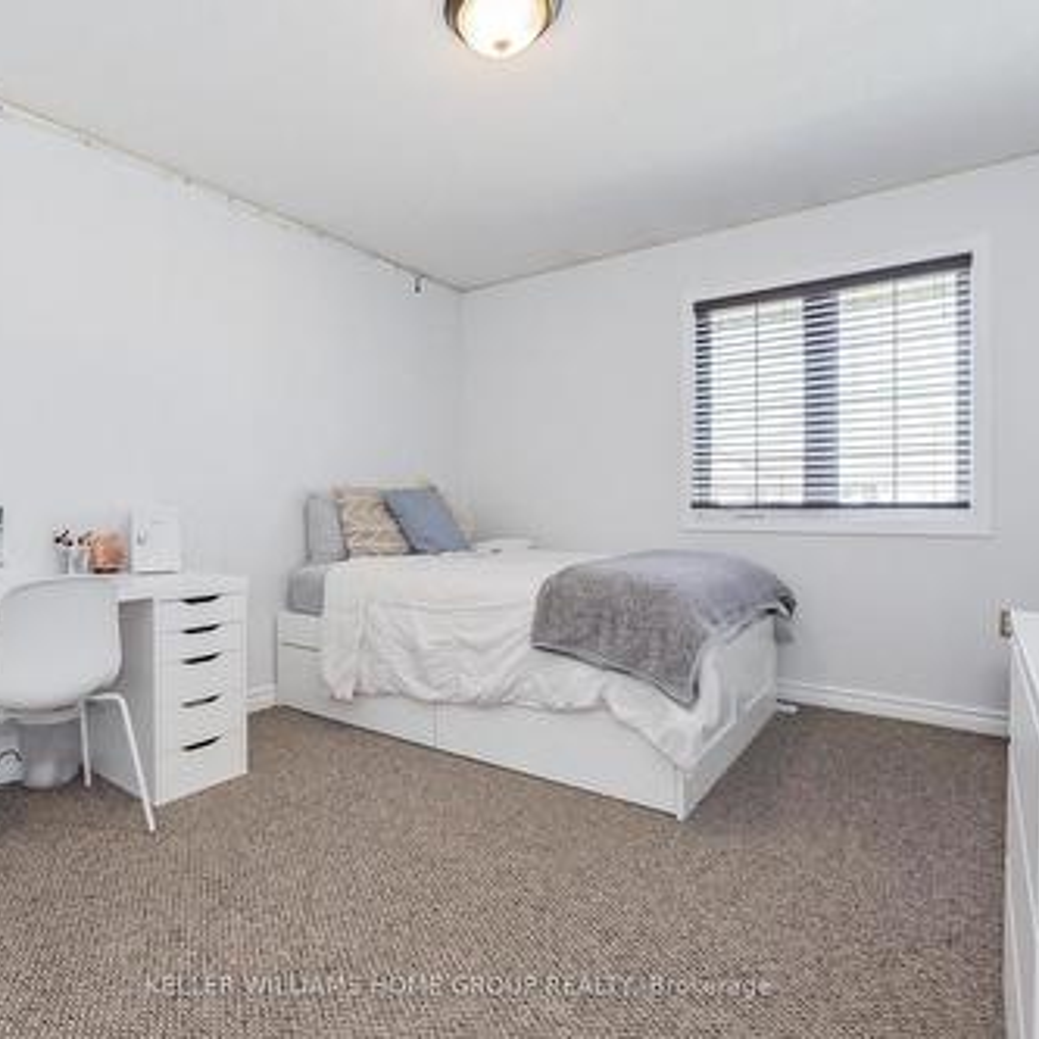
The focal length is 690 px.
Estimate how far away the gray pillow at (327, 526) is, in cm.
344.1
